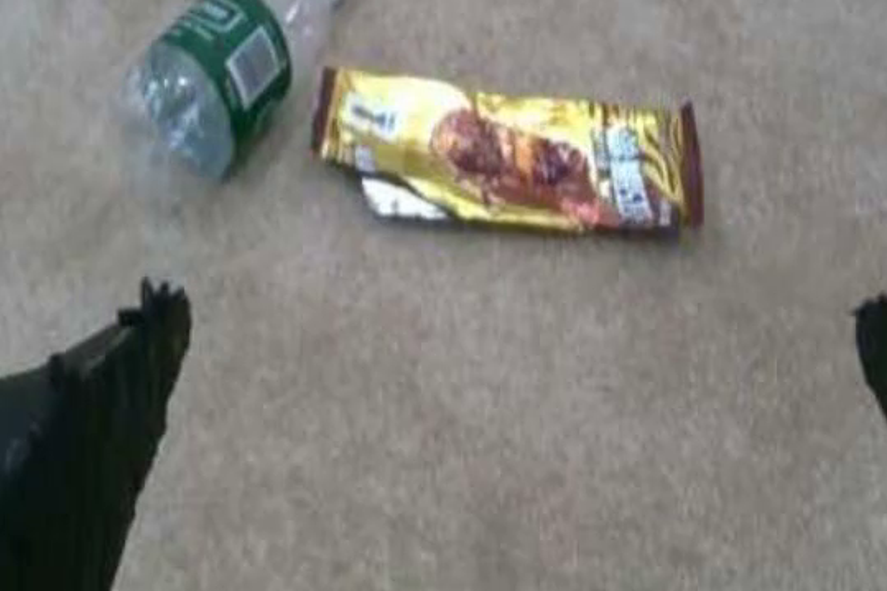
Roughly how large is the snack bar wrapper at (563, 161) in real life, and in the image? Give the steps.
Real size ≈ 20.6 cm
Edges: (313, 137), (700, 175)
Apparent size = √((700 − 313)² + (175 − 137)²) = 389 px
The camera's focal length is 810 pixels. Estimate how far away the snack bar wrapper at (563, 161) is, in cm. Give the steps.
Distance = focal length × real size ÷ apparent size = 810 × 20.6 ÷ 389 = 42.9 cm
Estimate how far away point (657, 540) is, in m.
0.34
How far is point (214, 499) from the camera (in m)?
0.34
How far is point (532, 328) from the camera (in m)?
0.39
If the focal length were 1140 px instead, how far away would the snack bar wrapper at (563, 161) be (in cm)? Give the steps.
Distance = focal length × real size ÷ apparent size = 1140 × 20.6 ÷ 389 = 60.4 cm
